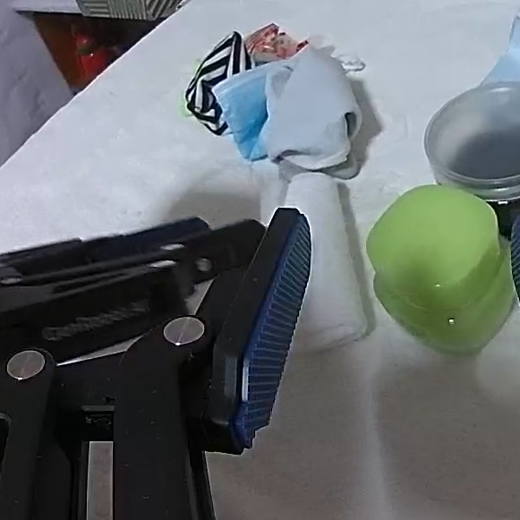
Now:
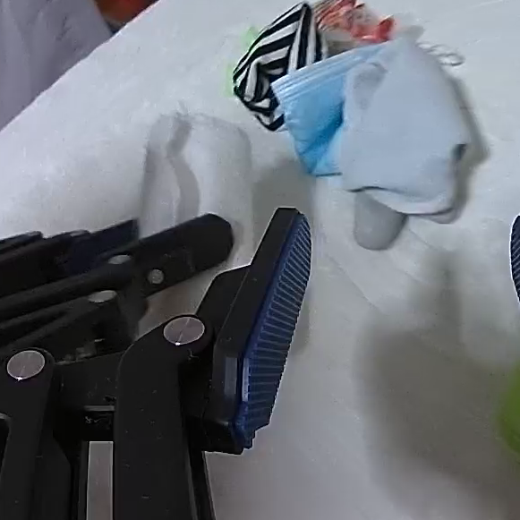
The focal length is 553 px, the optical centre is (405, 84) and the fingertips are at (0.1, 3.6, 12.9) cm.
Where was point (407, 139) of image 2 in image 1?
[311, 114]
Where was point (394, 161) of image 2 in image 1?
[302, 130]
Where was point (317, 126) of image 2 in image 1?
[248, 120]
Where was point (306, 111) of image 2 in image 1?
[239, 107]
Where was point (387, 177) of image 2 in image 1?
[298, 143]
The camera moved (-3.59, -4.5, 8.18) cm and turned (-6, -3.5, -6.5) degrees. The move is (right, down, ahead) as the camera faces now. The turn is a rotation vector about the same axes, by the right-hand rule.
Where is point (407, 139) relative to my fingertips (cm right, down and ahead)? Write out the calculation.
Match in image 1: (311, 114)
Lens distortion: small
With the camera's turn undone = (311, 114) rotated by (6, 3.5, 6.5) degrees = (346, 47)
Disparity in y = 47 - 139 = -92 px
Pixels from centre = 47 - 84 = -37 px
Depth = (focal length * move down - pixels from centre * move ahead) / disparity = (553 * (-4.5) - (-37) * 8.18) / (-92) = (-2488.5 - (-302.66)) / (-92) = -2185.84 / (-92) = 23.8 cm
Right of the camera = (x - centre x) * depth / focal length = (407 - 405) * 23.8 / 553 = 0.1 cm
Down from the camera = (y - centre y) * depth / focal length = (139 - 84) * 23.8 / 553 = 2.4 cm
From the fingertips = (right, down, depth) - fingertips = (0.1, 2.4, 23.8) - (0.1, 3.6, 12.9) = (0.0, -1.2, 10.9) cm
Between the fingers? no
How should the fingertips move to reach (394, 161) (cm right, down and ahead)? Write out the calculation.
Match in image 1: (302, 130)
Lens distortion: small
With the camera's turn undone = (302, 130) rotated by (6, 3.5, 6.5) degrees = (336, 62)
Disparity in y = 62 - 161 = -99 px
Pixels from centre = 62 - 84 = -22 px
Depth = (focal length * move down - pixels from centre * move ahead) / disparity = (553 * (-4.5) - (-22) * 8.18) / (-99) = (-2488.5 - (-179.96)) / (-99) = -2308.54 / (-99) = 23.3 cm
Right of the camera = (x - centre x) * depth / focal length = (394 - 405) * 23.3 / 553 = -0.5 cm
Down from the camera = (y - centre y) * depth / focal length = (161 - 84) * 23.3 / 553 = 3.2 cm
From the fingertips = (right, down, depth) - fingertips = (-0.5, 3.2, 23.3) - (0.1, 3.6, 12.9) = (-0.6, -0.4, 10.4) cm
Between the fingers? no
